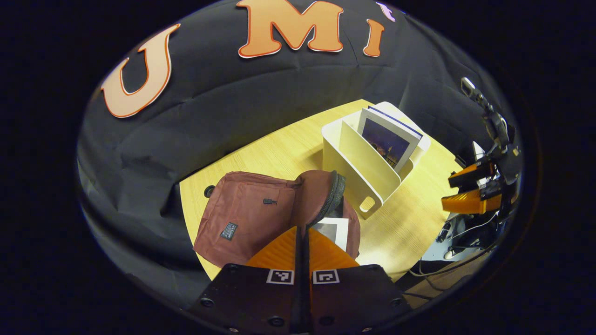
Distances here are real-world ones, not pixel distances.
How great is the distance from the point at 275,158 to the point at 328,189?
43.1 centimetres

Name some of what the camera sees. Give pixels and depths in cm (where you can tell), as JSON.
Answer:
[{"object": "bookshelf", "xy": [354, 163]}, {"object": "schoolbag", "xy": [241, 214], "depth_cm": 34.2}, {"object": "wooden table", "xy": [279, 144], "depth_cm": 61.4}]

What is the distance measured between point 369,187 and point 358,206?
11.5 cm

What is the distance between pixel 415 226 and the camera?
342 mm

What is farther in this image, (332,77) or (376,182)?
(332,77)

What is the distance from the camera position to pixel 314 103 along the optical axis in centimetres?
61.5

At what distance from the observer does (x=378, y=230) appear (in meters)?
0.36

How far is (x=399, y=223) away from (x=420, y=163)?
33.0cm

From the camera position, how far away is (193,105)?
31.6 centimetres

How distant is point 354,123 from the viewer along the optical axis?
41.3 cm

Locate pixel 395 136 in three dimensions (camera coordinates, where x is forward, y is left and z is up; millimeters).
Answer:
(292, -235, 91)

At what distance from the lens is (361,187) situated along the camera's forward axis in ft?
1.09

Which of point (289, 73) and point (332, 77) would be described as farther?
point (332, 77)

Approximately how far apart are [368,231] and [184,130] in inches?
26.29

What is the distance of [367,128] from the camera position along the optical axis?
35.8 cm

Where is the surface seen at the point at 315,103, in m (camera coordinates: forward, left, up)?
(0.626, -0.087, 0.349)

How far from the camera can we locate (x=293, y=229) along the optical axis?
0.446 feet
